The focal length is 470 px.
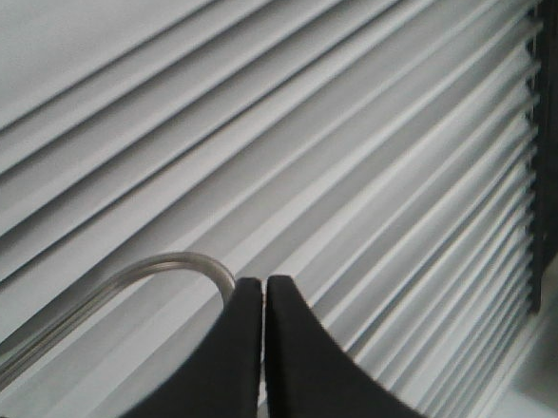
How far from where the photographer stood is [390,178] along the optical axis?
3.682 ft

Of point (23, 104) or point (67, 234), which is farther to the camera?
point (67, 234)

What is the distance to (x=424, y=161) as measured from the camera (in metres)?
1.22

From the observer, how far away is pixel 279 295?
10.5cm

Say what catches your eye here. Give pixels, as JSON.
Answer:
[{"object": "clear tube", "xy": [182, 262]}]

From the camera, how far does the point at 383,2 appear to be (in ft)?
3.08

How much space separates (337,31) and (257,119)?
24.4 cm

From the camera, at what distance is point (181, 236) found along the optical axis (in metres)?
0.77

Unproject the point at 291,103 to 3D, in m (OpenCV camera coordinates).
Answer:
(0.022, -0.191, 0.841)

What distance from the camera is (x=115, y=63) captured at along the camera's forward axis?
2.097 feet

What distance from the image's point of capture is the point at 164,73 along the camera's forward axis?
0.69 m

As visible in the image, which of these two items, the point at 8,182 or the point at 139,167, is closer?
the point at 8,182

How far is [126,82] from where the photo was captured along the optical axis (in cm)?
64.7

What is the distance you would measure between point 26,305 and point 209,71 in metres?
0.42

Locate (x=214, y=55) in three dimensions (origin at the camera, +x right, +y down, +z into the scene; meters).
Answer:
(-0.102, -0.242, 0.730)

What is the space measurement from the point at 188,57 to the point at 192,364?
2.279ft

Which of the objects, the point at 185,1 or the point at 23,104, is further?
the point at 185,1

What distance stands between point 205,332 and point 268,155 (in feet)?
1.07
